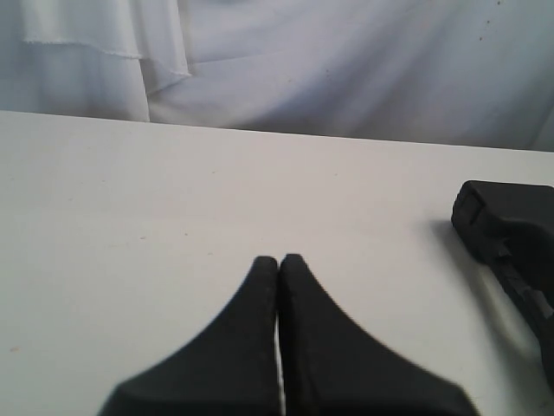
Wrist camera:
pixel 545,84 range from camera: 85 centimetres
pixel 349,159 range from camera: 64 centimetres
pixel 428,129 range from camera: 92 centimetres
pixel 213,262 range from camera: 42 centimetres
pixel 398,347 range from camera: 34 centimetres
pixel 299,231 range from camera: 47 centimetres
